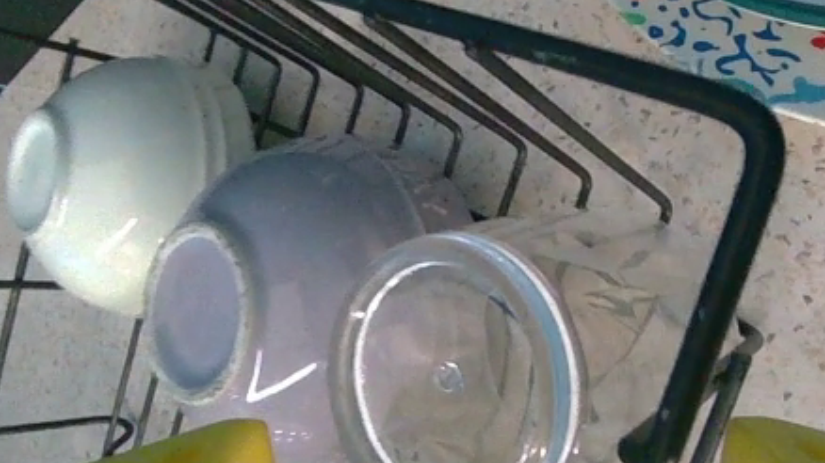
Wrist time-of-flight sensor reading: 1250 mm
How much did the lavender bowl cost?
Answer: Can't tell from the photo
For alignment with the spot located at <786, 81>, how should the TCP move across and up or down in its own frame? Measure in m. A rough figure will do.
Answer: The planar move that aligns the end effector with the spot located at <786, 81> is 0.07 meters right and 0.01 meters up.
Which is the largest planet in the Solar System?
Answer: Jupiter
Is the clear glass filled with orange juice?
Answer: No, the clear glass has no orange juice in it.
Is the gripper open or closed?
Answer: Open
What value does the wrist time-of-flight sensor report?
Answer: The wrist time-of-flight sensor reports 1250 mm.
